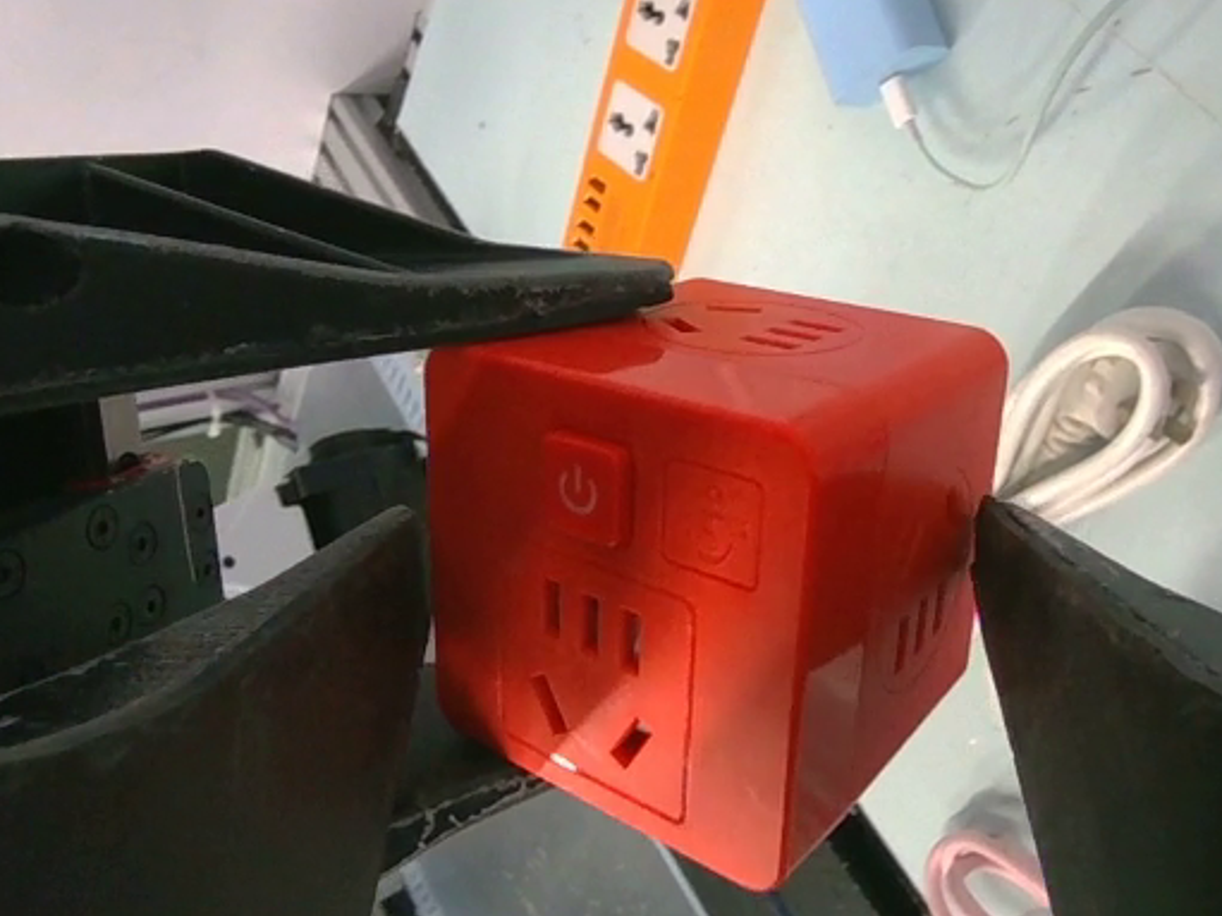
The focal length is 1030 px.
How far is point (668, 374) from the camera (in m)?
0.120
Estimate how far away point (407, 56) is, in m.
0.649
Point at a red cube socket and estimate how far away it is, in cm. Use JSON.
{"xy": [716, 460], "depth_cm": 11.0}
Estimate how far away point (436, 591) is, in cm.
14.3
